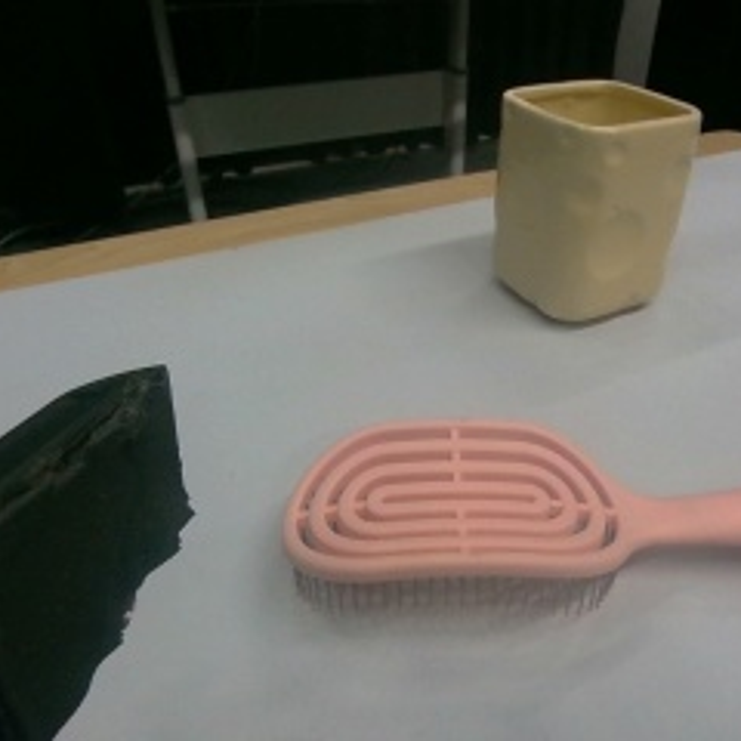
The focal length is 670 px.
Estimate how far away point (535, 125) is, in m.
0.330
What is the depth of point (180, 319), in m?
0.372
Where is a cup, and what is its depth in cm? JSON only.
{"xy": [600, 137], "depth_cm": 30.8}
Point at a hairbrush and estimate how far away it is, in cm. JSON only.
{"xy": [449, 514], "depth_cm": 22.0}
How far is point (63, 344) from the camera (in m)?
0.349
